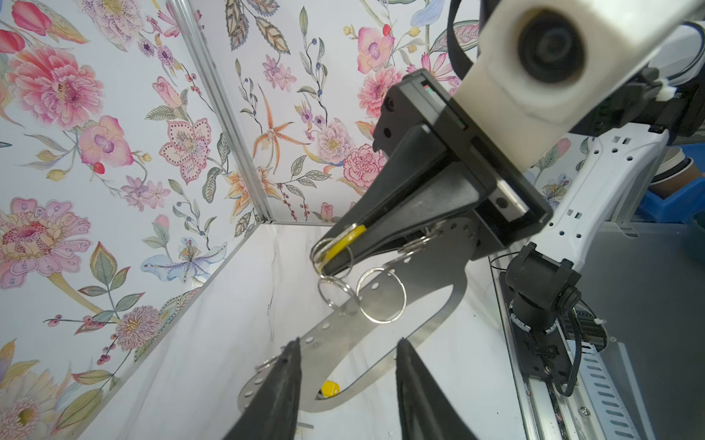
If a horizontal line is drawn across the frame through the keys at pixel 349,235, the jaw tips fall below it.
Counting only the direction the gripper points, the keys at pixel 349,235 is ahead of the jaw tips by 30 mm.
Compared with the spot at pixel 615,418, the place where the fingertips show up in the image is higher.
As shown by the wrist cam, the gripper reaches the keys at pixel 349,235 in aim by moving up.
